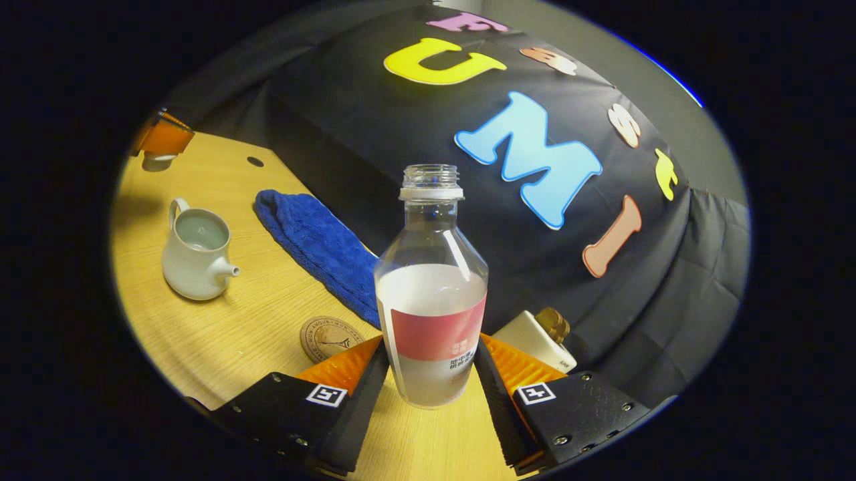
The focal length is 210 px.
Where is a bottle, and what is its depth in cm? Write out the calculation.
Position in the image: (429, 268)
Endpoints: (375, 286), (486, 286)
Size in the image = 486 - 375 = 111 px
Physical size ≈ 5.1 cm
Depth = focal length * physical size / size in the image = 210 * 5.1 / 111 = 9.6 cm
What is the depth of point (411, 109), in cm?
48.8
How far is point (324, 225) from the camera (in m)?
0.38
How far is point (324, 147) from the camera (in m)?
0.52
